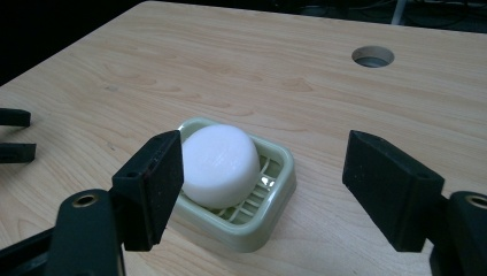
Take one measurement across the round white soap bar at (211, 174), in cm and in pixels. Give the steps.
True size ~ 6.4 cm
Edges: (194, 200), (242, 131)
Size in the image = sqrt((242 - 194)**2 + (200 - 131)**2) = 84 px
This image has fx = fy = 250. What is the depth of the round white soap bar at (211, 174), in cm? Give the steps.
Depth = focal length * true size / size in the image = 250 * 6.4 / 84 = 19.0 cm
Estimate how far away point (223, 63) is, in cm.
36.7
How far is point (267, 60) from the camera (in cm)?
35.3
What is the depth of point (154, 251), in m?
0.204
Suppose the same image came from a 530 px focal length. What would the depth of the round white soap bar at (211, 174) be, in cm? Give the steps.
Depth = focal length * true size / size in the image = 530 * 6.4 / 84 = 40.4 cm
